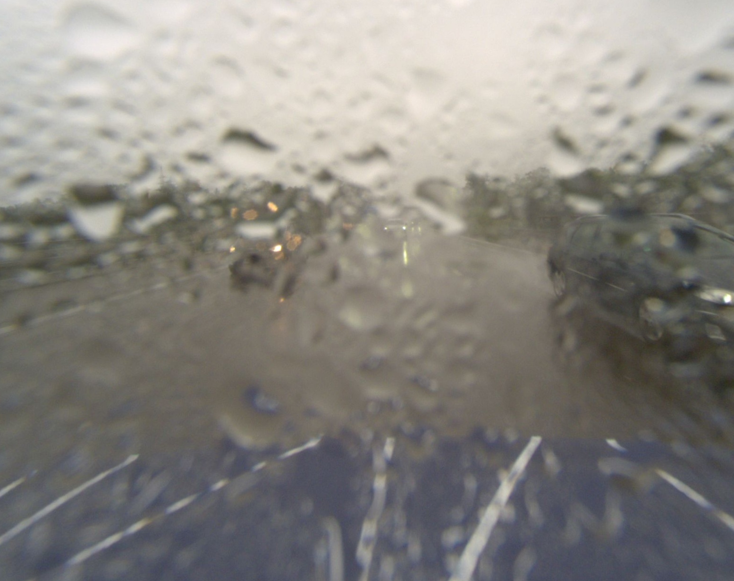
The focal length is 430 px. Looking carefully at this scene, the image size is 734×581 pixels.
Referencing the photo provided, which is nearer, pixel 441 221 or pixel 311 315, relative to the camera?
pixel 311 315

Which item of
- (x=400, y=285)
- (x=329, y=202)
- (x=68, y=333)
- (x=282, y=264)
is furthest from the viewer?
(x=329, y=202)

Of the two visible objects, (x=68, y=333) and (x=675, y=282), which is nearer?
(x=675, y=282)

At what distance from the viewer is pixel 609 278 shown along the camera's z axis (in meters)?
6.12

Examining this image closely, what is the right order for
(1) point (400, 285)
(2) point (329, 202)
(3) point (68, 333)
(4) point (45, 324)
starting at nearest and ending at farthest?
(3) point (68, 333)
(4) point (45, 324)
(1) point (400, 285)
(2) point (329, 202)

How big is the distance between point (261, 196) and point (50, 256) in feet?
134

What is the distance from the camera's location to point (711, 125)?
35.0 meters

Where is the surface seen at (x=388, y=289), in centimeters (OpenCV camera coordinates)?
(53, -8, 994)

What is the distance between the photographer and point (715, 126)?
34.8 metres

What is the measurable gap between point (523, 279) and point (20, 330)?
9.21 meters

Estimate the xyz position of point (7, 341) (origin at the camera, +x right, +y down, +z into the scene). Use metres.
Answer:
(-5.37, 0.69, 6.98)

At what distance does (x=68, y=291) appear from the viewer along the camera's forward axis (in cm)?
1171

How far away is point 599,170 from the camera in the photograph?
6322 centimetres

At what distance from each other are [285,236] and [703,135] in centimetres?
4146

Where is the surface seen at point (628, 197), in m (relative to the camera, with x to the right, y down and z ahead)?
(31.39, -11.11, 48.66)

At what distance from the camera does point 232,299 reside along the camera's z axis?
32.4ft

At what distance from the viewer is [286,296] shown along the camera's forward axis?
9854mm

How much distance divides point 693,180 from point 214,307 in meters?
47.9

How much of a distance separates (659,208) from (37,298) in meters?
51.1

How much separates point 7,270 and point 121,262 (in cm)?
638

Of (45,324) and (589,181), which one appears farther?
(589,181)

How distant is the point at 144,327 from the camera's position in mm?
7461

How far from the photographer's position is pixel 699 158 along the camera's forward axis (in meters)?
35.9
